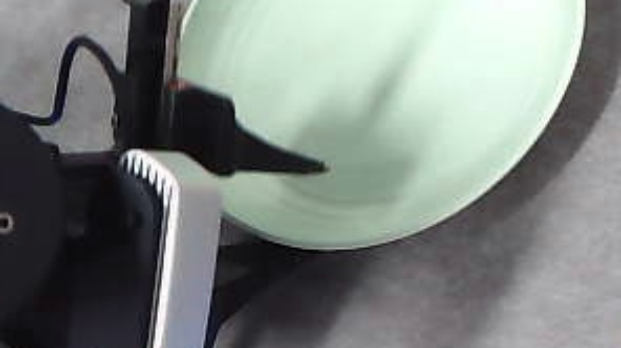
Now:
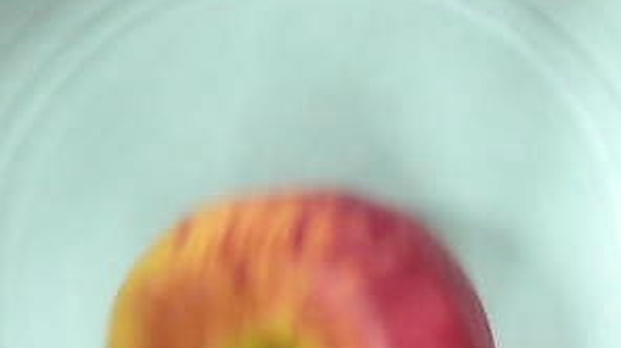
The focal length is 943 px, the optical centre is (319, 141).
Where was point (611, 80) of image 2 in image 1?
out of view
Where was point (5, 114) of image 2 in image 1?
[227, 48]
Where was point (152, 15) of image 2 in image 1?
out of view
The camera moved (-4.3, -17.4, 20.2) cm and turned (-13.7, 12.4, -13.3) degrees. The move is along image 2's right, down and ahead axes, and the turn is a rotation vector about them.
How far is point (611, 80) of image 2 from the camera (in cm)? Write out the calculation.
In image 1: out of view, so can't triangulate
Estimated depth ≈ 21.0 cm
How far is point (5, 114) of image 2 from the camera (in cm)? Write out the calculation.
In image 1: (227, 48)
Lens distortion: small
Without the rotation = (227, 48) rotated by (13.7, -12.4, 13.3) degrees = (57, -245)
Shift in y = -245 - 114 = -359 px
Pixels from centre = -245 - 141 = -386 px
Depth = (focal length * move down - pixels from centre * move ahead) / shift = (943 * (-17.4) - (-386) * 20.2) / (-359) = (-16408.2 - (-7797.2)) / (-359) = -8611 / (-359) = 24.0 cm
